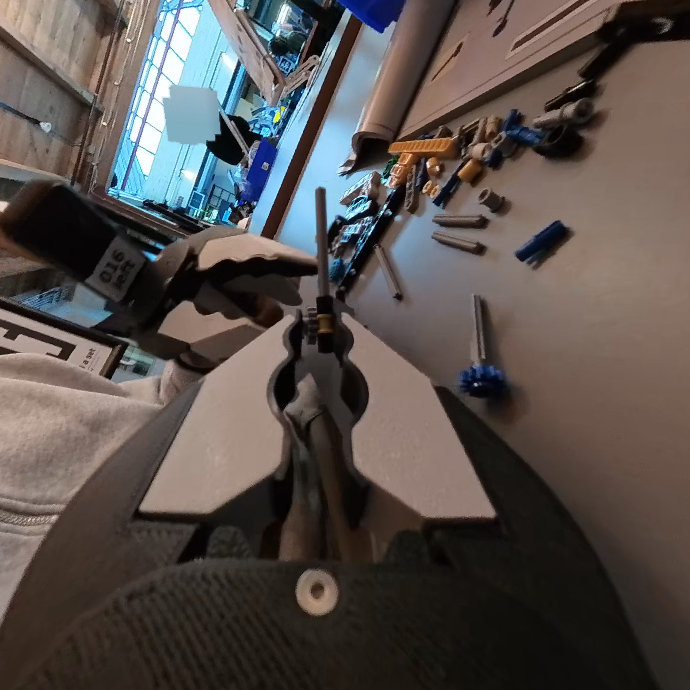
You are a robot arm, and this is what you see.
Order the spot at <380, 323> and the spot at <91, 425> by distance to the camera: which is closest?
the spot at <380, 323>
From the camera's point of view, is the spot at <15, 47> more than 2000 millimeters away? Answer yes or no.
yes
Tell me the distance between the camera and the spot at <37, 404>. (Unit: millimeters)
roughly 261 millimeters
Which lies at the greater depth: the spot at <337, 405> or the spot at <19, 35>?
the spot at <19, 35>
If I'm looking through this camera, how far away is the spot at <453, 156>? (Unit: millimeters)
roughly 202 millimeters
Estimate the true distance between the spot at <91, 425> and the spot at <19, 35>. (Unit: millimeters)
roughly 4922 millimeters
